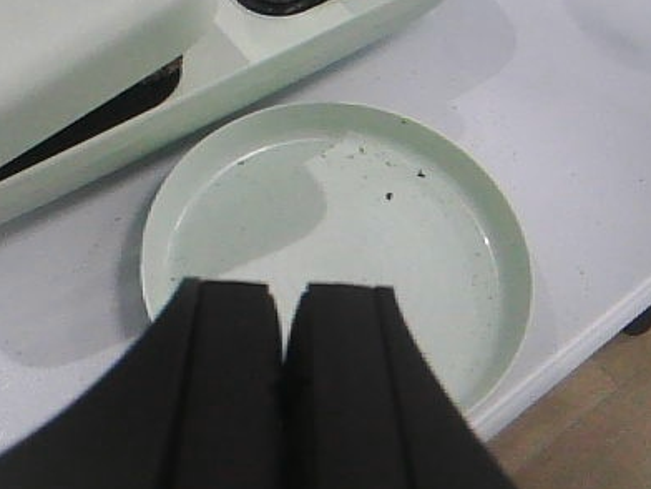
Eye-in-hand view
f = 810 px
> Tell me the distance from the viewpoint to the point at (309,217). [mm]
approx. 415 mm
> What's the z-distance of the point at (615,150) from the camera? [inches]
approx. 18.2 in
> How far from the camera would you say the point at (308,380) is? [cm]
approx. 9.4 cm
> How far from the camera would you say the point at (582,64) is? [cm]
approx. 49.3 cm
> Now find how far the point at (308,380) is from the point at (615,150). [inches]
approx. 16.0 in
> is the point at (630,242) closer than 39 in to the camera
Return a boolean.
true
